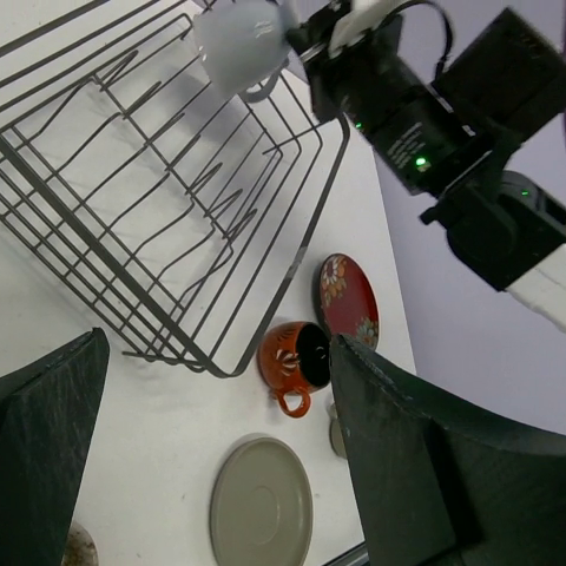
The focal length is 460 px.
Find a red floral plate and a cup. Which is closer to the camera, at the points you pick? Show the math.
Red floral plate: pixel (343, 294), depth ≈ 68.4 cm
Cup: pixel (293, 353), depth ≈ 47.9 cm
Depths: 47.9 < 68.4
Closer to the camera: cup
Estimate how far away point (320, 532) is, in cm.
52.7
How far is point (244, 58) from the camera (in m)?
0.434
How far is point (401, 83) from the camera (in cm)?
32.0
